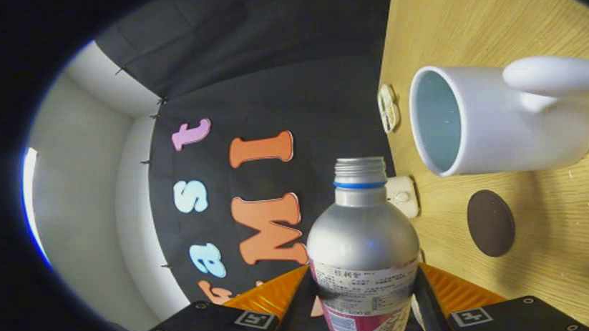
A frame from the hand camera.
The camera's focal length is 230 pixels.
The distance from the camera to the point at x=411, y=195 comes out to 40.1 cm.
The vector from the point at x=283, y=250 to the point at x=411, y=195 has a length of 52.2 cm.
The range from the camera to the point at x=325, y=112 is 73.5 cm.
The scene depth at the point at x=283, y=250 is 75.9 cm.
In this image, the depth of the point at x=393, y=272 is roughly 9.1 cm.
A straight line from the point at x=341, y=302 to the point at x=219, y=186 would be 78.5 cm long.
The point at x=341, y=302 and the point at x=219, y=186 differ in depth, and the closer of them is the point at x=341, y=302.
